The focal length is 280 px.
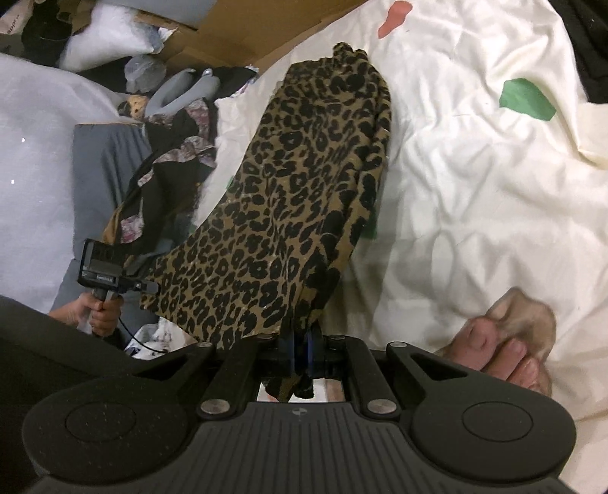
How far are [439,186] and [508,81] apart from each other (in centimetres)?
11.7

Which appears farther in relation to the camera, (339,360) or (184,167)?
(184,167)

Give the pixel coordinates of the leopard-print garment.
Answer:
[296,212]

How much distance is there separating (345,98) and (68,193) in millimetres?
989

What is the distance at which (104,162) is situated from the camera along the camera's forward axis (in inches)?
29.03

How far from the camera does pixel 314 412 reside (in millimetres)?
52

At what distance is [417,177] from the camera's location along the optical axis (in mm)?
221

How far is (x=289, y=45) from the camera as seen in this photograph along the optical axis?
1.822 feet

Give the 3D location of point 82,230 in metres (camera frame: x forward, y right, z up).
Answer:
(0.774, -0.785, 0.098)

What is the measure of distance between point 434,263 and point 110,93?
115.4 cm

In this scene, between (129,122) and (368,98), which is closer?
(368,98)

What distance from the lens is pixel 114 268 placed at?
0.402 m

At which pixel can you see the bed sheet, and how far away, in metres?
(474, 189), 0.175 metres

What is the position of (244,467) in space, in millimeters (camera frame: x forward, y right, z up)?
(36, -9, -34)

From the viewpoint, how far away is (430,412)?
0.048 meters

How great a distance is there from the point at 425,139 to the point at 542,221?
0.134 m

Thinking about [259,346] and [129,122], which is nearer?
[259,346]

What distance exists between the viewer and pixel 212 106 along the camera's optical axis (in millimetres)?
641

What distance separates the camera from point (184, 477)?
0.031 meters
